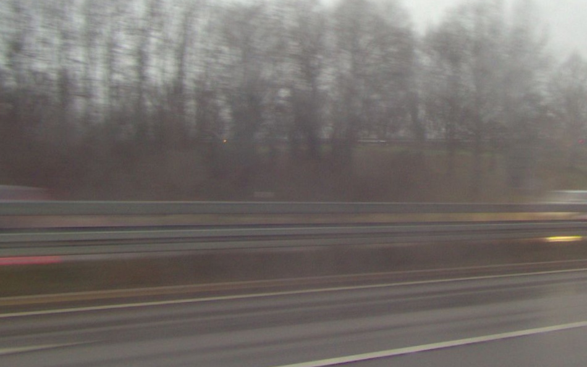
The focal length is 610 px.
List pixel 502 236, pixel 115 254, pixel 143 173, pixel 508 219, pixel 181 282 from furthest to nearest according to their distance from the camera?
pixel 143 173 → pixel 508 219 → pixel 502 236 → pixel 115 254 → pixel 181 282

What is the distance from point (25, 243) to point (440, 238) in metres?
8.57

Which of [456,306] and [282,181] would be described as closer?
[456,306]

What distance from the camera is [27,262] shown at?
31.3 feet

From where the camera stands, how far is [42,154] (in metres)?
30.3

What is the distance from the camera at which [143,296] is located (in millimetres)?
8300

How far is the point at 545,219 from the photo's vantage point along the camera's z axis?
13.5 meters

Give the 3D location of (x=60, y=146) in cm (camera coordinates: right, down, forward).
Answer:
(-1162, -177, 3119)

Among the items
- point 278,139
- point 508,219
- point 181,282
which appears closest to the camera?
point 181,282

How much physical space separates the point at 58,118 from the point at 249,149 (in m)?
18.4

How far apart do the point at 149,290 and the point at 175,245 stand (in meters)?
1.13

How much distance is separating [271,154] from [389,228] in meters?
36.6

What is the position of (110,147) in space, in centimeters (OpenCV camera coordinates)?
(-976, -186, 3306)

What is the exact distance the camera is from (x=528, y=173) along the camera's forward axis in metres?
36.6

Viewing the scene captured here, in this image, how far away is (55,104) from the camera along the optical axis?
33587 mm

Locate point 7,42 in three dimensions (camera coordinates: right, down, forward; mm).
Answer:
(-22831, -10861, 50140)

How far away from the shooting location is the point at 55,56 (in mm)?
54792

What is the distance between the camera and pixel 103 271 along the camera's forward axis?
28.8 ft

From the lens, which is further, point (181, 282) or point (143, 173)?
point (143, 173)

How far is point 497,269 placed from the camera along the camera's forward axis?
35.5 feet

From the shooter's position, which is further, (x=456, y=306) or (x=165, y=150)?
(x=165, y=150)

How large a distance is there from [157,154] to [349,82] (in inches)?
565

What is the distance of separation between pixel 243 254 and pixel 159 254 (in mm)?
1427
